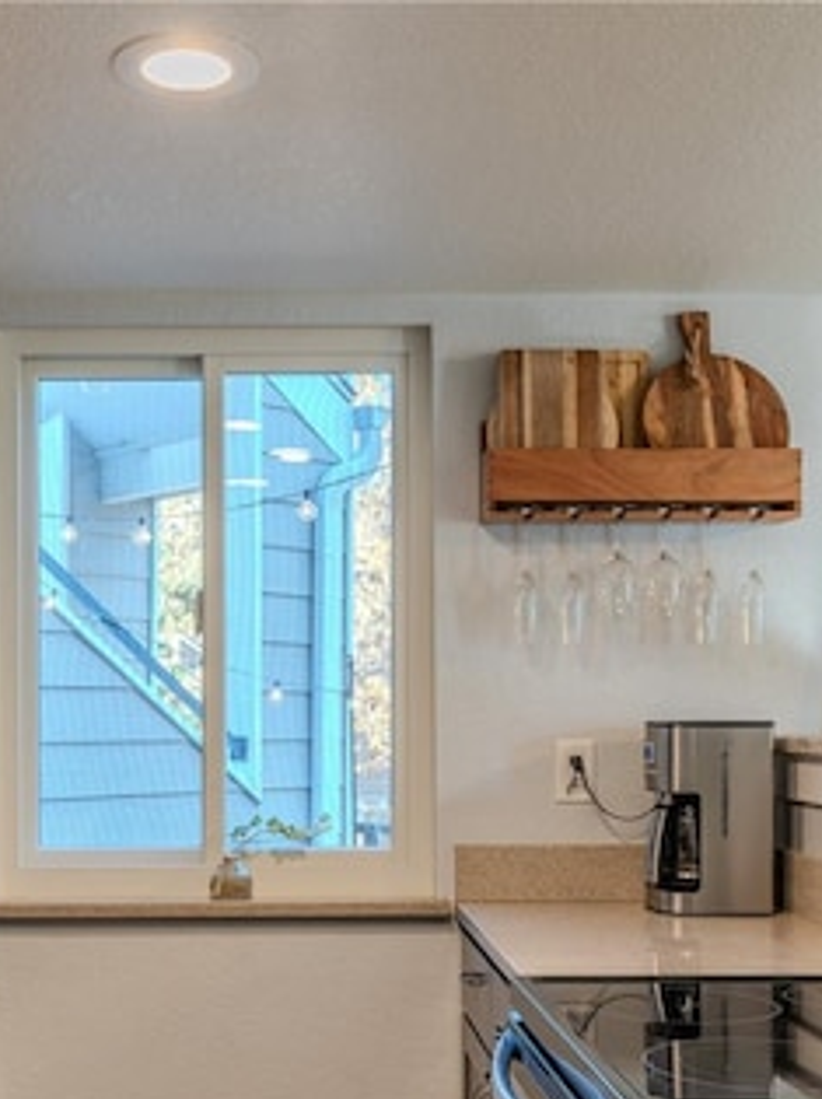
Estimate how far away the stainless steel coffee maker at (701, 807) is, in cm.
251.8
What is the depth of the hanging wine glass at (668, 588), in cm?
269.1
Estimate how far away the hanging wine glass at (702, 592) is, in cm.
268.6
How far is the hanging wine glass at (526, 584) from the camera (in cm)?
270.5
